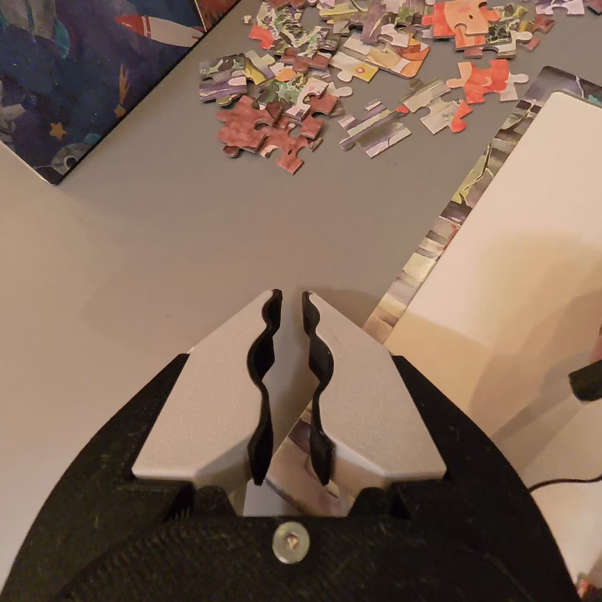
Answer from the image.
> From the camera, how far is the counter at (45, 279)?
0.174 m
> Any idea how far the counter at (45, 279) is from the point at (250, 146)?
0.139 m
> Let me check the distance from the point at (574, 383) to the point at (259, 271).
0.138 m
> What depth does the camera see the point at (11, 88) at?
0.163 m
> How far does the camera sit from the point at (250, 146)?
0.196 m
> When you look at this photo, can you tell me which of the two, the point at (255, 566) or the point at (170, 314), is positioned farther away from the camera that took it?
the point at (170, 314)
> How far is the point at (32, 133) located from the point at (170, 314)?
0.123 m
